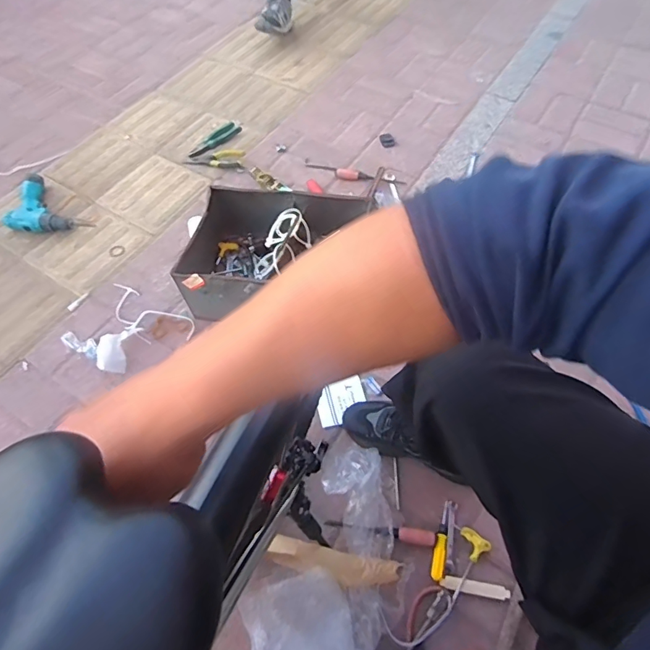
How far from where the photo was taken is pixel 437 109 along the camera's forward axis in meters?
1.409

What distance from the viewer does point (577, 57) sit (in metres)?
1.429

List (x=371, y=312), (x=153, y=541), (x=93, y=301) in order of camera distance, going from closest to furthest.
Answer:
(x=153, y=541) < (x=371, y=312) < (x=93, y=301)

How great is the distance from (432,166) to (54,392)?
114.5 centimetres

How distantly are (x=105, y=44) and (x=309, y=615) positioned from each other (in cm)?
189.8

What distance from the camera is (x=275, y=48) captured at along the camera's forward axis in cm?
163.6

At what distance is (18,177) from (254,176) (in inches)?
27.52

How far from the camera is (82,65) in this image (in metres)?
1.587

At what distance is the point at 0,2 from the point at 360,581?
2.508 metres

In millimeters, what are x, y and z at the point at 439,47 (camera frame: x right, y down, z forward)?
(401, -969, 1582)

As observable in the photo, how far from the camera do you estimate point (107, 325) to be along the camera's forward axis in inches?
41.76

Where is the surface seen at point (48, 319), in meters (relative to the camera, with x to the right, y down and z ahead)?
(-0.655, -0.014, 1.072)

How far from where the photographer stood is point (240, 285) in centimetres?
93.8

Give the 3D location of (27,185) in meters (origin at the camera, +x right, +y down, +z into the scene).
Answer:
(-0.823, -0.387, 1.252)

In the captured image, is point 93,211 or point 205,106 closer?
point 93,211

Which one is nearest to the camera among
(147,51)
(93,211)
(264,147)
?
(93,211)

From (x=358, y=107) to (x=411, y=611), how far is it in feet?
4.515

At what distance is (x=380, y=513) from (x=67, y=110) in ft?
5.067

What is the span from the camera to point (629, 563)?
1.346 ft

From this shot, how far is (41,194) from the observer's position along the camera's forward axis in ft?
4.172

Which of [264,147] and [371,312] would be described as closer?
[371,312]

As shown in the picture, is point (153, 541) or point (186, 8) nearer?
point (153, 541)

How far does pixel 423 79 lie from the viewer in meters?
1.504
